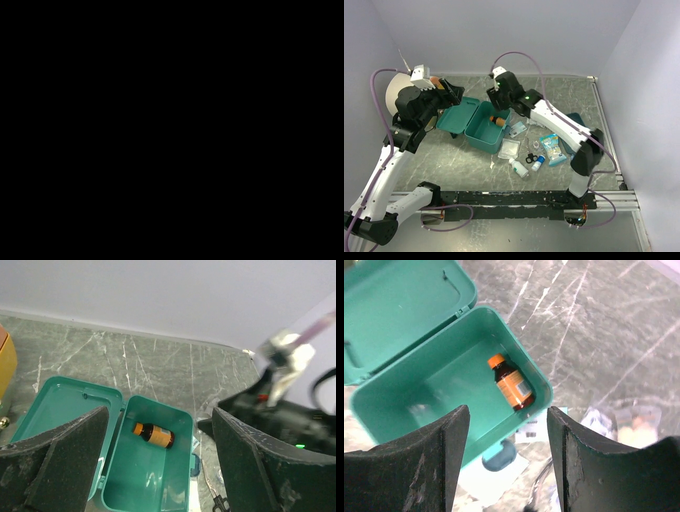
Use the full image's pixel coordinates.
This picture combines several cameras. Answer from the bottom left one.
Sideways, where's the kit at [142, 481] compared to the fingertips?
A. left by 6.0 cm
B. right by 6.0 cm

A

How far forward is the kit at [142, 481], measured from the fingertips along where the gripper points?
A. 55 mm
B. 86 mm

A

